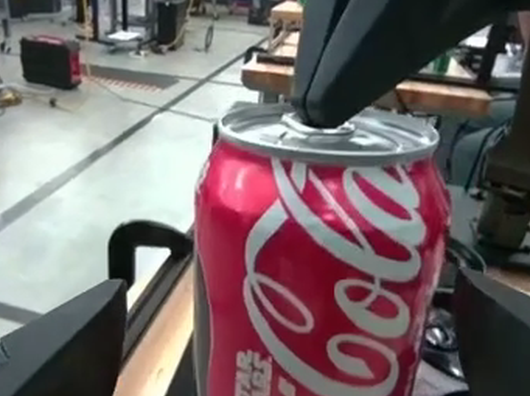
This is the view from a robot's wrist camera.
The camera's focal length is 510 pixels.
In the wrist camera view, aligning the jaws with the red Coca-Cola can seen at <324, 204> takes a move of 0 in right and 1 in up.
